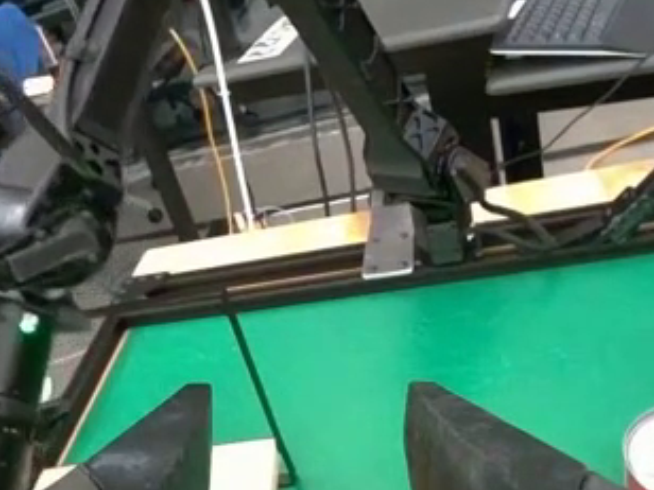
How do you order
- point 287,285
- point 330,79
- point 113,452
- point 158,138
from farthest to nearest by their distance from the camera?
point 158,138 → point 287,285 → point 330,79 → point 113,452

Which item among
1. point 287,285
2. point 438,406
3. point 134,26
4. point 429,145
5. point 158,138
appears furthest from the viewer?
point 158,138

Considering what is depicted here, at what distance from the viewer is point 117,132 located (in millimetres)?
369

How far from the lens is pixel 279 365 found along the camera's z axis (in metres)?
0.631

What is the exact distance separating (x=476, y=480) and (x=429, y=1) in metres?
1.033

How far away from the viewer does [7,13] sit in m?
2.727

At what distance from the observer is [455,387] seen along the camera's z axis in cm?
55.5

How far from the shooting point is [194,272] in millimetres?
793

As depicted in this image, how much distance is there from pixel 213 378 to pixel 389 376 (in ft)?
0.556

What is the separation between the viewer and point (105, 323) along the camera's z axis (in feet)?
2.439

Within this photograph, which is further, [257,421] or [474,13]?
[474,13]

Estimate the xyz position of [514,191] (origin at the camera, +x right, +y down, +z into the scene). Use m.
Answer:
(0.199, -0.056, 0.771)

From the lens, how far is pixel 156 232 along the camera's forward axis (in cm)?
283.7

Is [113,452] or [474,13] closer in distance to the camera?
[113,452]

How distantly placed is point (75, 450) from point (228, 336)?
18.5cm

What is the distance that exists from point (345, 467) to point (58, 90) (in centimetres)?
33.2

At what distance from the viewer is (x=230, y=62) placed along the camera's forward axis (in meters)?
1.030

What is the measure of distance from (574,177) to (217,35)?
1.632 ft

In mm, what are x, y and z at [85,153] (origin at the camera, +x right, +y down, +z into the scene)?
(-126, -48, 352)

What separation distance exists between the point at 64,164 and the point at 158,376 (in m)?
0.365

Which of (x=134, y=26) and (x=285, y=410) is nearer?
(x=134, y=26)

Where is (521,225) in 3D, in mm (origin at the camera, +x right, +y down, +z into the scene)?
(185, -17, 690)

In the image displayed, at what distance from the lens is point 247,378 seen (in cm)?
62.8
